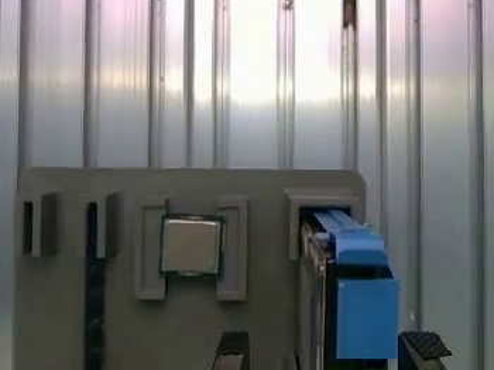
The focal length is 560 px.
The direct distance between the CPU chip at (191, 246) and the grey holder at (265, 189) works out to 2.1 in.
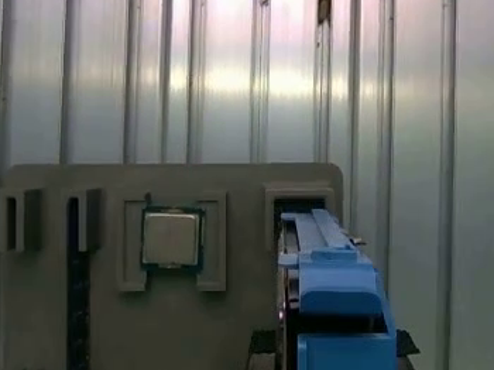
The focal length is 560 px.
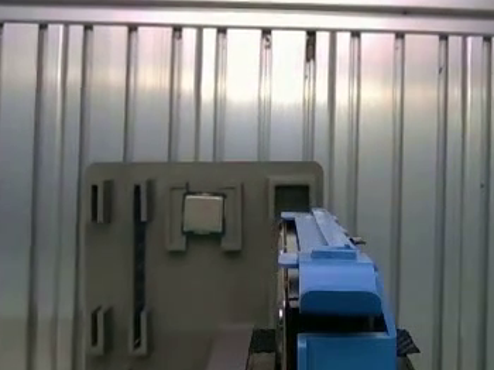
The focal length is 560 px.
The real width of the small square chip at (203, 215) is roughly 1.4 in.
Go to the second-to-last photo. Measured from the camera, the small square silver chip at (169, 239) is 13.0 in away.
